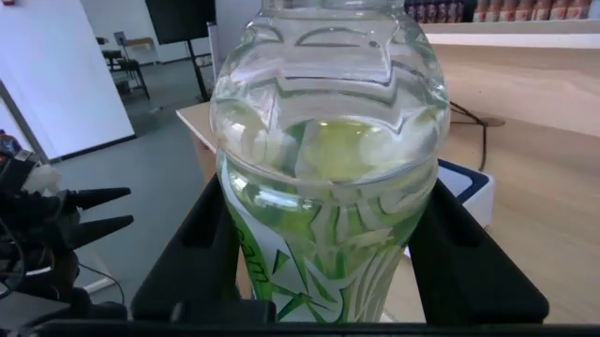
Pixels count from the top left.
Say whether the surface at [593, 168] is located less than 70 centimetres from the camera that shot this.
yes
